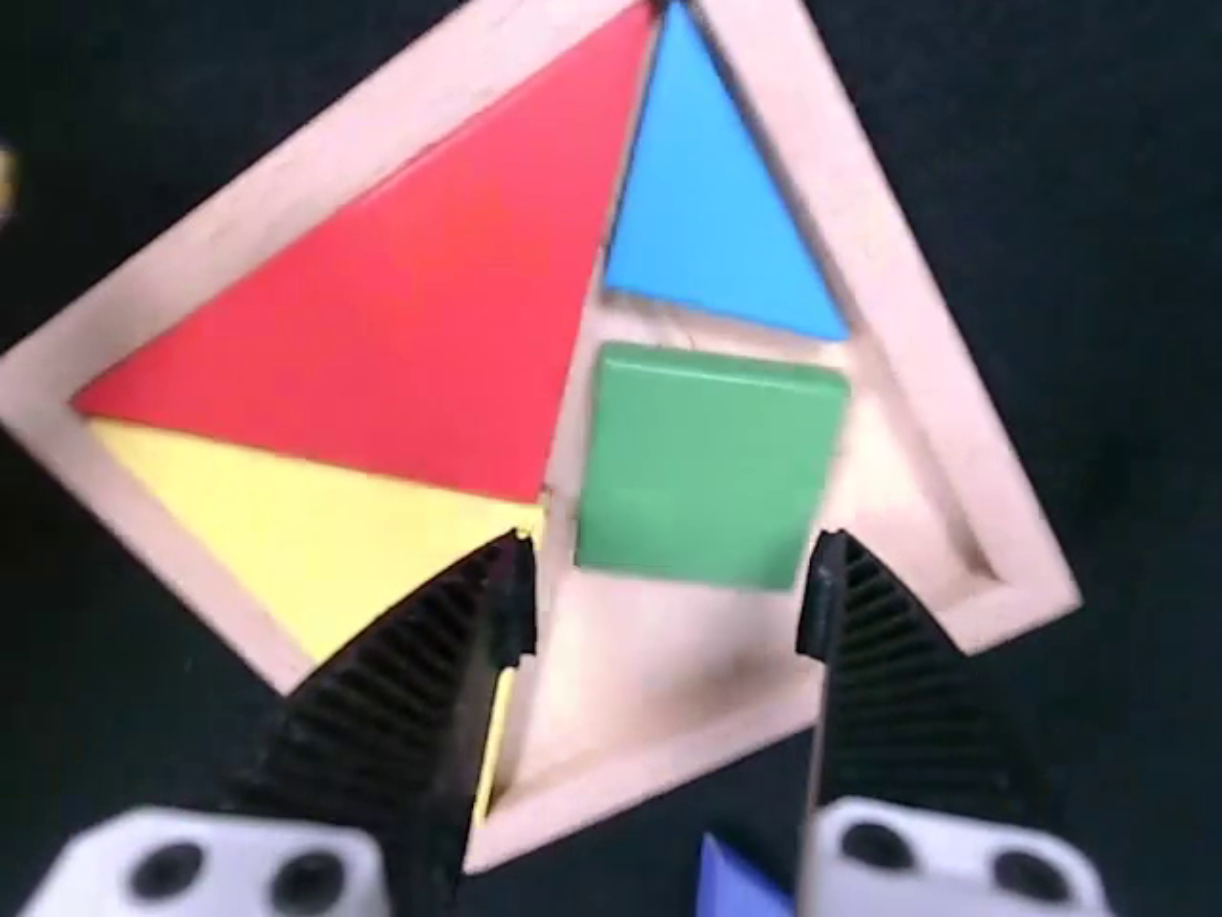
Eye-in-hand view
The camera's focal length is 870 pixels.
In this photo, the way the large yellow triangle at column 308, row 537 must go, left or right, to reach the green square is right.
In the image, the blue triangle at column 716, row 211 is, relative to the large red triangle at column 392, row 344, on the right.
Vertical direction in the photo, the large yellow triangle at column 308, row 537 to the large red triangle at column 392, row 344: up.
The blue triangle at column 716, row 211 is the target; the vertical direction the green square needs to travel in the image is up.
